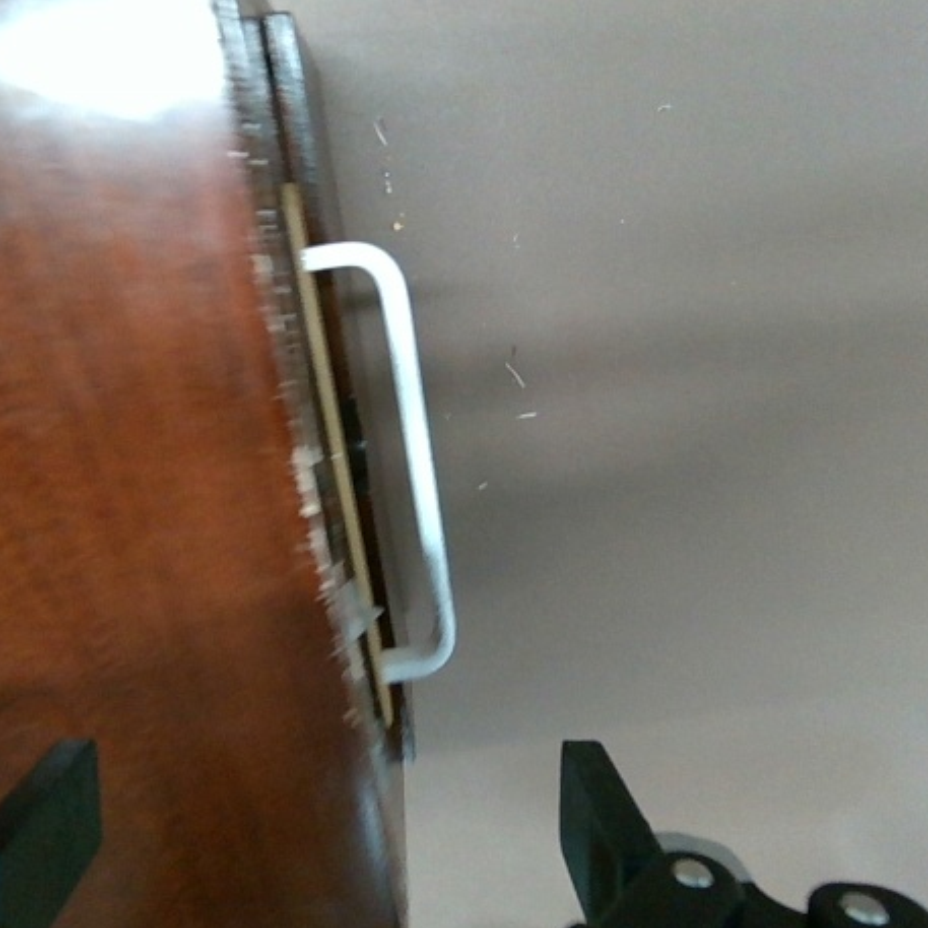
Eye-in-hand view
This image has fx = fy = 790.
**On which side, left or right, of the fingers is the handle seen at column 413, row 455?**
right

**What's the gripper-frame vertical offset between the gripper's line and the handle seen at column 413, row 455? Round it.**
up 5 cm

